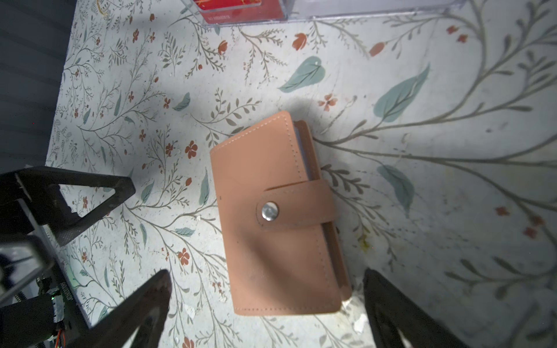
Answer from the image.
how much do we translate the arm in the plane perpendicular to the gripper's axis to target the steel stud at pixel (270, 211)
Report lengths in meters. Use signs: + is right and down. 0.002, -0.019
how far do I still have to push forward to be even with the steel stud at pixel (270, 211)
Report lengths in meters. 0.026
